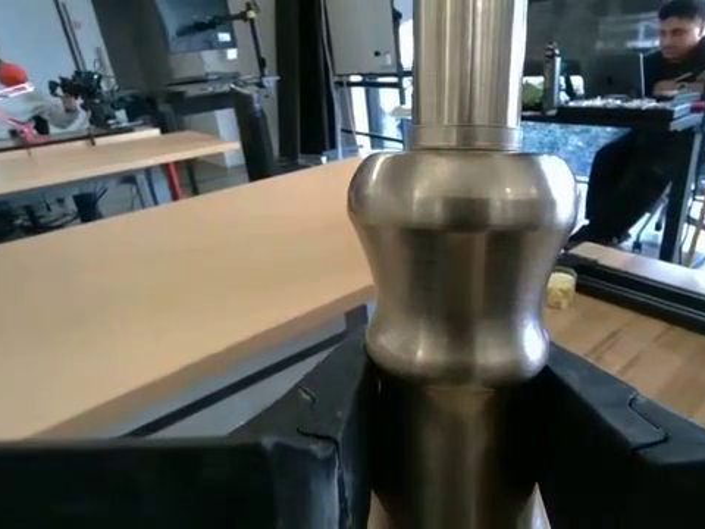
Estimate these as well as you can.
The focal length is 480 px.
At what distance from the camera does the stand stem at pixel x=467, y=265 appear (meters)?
Around 0.071 meters.
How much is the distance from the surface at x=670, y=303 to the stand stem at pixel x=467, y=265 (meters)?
About 0.728 meters, straight-line.
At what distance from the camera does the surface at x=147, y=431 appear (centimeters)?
It's about 54.0 centimeters away.
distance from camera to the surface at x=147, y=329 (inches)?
That's 24.5 inches.
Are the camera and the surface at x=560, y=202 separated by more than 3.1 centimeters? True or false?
True
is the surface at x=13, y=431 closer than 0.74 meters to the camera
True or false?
True
